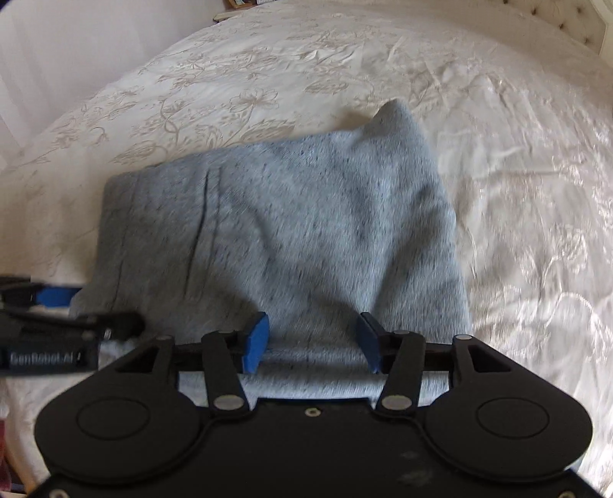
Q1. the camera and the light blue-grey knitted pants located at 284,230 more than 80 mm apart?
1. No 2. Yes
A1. 2

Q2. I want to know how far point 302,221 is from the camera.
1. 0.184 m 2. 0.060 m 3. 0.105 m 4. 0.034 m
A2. 1

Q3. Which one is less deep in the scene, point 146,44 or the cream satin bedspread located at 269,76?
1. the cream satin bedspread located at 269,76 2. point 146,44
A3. 1

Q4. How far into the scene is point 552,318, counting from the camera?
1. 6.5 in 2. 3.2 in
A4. 1

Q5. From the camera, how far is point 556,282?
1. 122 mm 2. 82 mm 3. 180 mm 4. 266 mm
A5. 3

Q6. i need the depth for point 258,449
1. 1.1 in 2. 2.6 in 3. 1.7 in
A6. 3

